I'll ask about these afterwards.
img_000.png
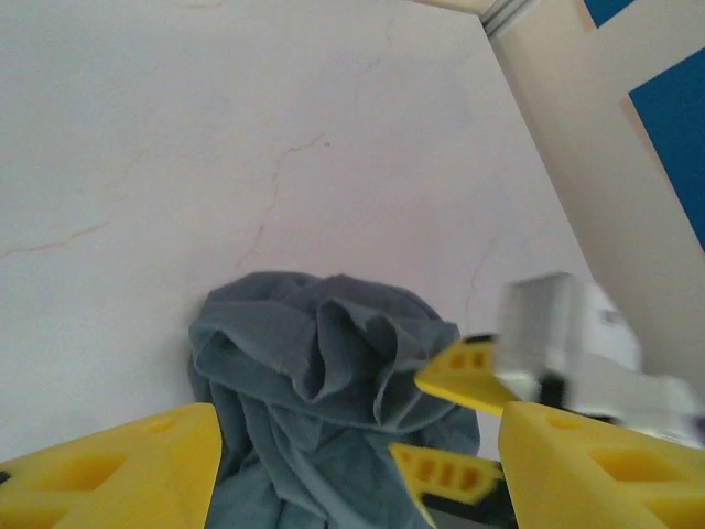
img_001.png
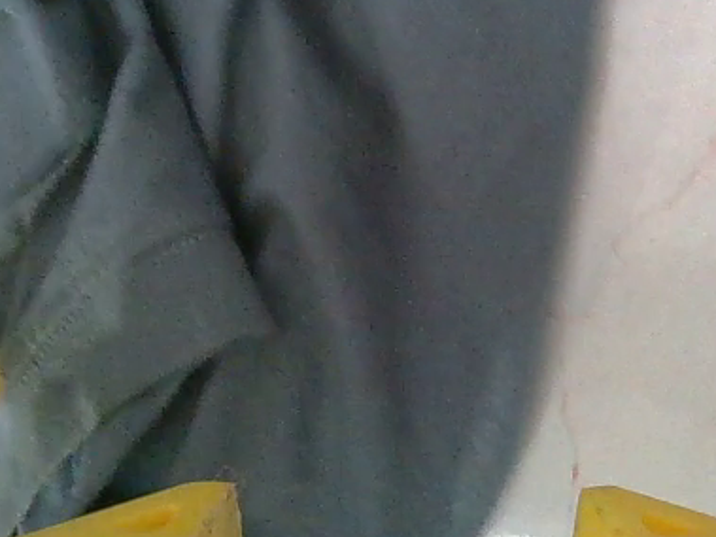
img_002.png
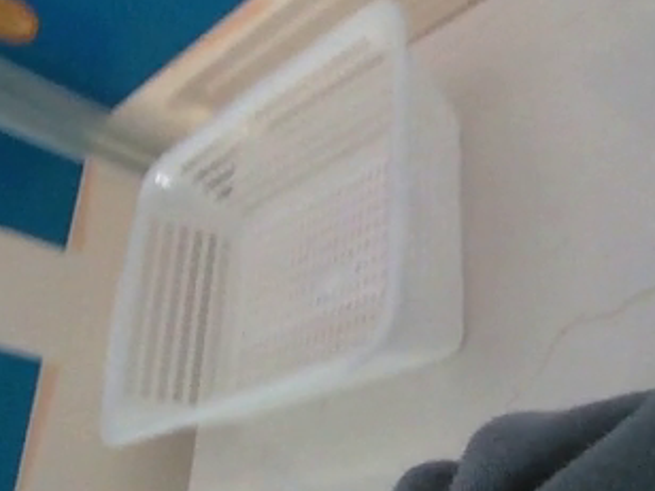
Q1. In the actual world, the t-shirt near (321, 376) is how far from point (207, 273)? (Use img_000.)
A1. 147 mm

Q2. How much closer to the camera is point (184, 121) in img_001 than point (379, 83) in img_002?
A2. 448 mm

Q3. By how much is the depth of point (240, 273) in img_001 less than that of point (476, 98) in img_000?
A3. 470 mm

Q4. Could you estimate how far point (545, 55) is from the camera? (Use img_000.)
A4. 715 mm

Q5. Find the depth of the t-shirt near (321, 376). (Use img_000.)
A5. 257 mm

